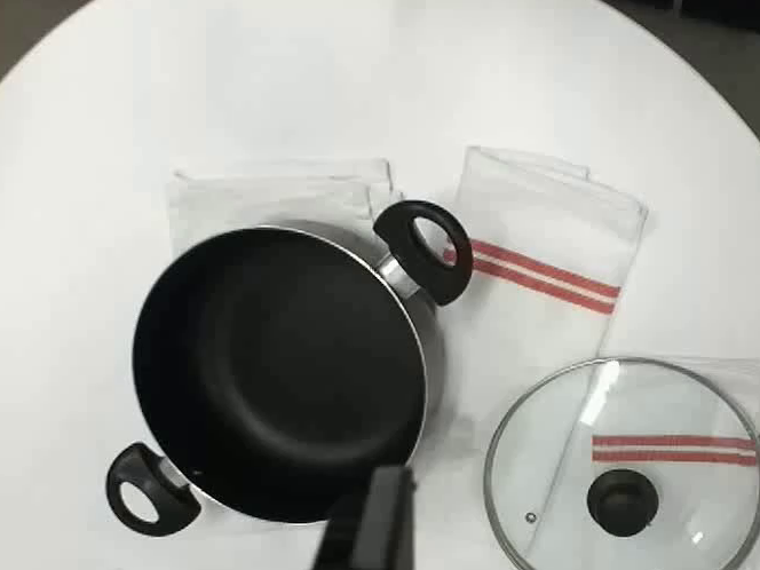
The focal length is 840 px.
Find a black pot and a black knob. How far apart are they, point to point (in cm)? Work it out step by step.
Black pot: at (290, 355), depth ≈ 76.3 cm
Black knob: at (620, 492), depth ≈ 70.1 cm
Difference in the image plane ≈ 31.4 cm
Depth difference = 76.3 - 70.1 = 6.2 cm
Total distance = sqrt(difference in the image plane^2 + depth difference^2) = sqrt(31.4^2 + 6.2^2) = 32.0 cm
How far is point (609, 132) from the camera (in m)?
0.67
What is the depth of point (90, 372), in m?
0.80
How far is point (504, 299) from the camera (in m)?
0.72
